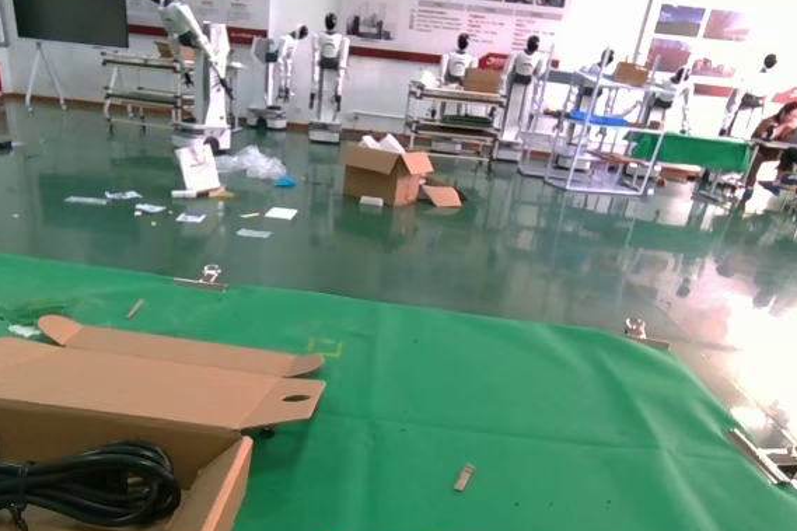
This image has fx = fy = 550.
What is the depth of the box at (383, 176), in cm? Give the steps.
True size ≈ 57.1 cm
Endpoints: (345, 171), (420, 181)
Apparent size = √((420 - 345)² + (181 - 171)²) = 76 px
Depth = focal length · true size / apparent size = 550 · 57.1 / 76 = 413.2 cm
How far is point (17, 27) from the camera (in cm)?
555.4
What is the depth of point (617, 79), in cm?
478.9
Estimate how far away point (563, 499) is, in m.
0.432
